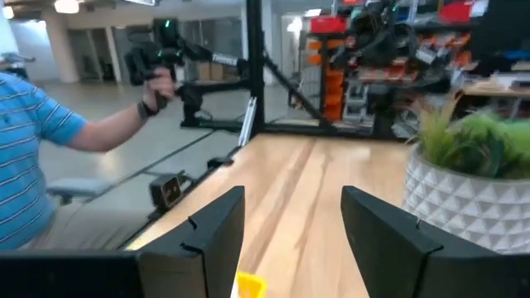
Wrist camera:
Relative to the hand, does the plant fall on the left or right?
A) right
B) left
A
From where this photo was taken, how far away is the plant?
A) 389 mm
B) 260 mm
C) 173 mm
B
